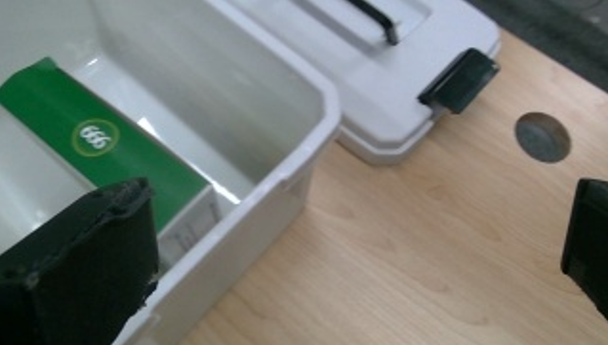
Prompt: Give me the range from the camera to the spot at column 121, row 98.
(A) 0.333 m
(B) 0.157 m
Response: (A) 0.333 m

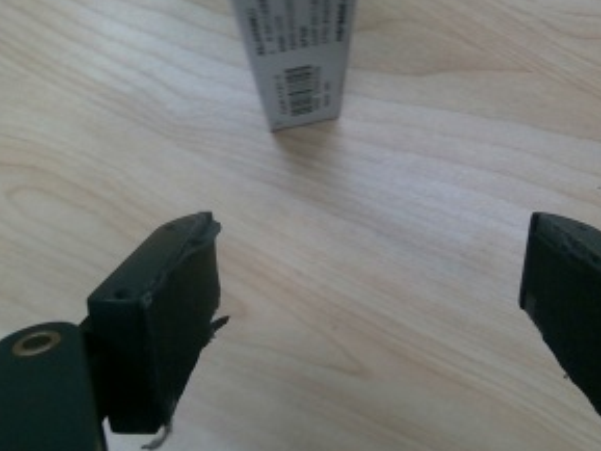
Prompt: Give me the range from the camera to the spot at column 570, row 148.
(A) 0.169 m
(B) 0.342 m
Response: (A) 0.169 m

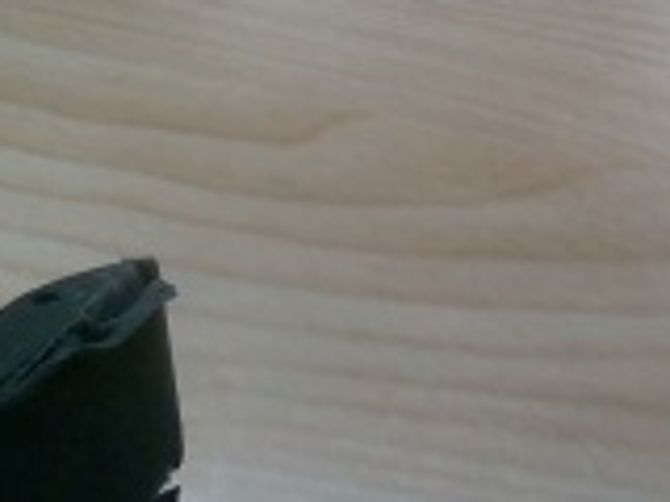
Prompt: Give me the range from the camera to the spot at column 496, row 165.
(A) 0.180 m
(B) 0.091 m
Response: (A) 0.180 m

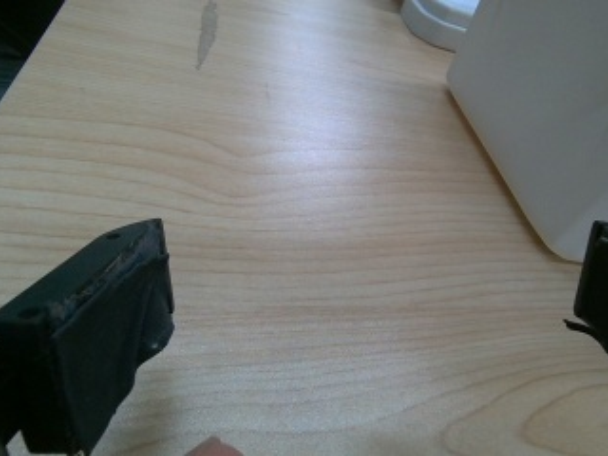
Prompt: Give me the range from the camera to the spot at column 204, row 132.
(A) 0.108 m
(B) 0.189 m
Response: (B) 0.189 m

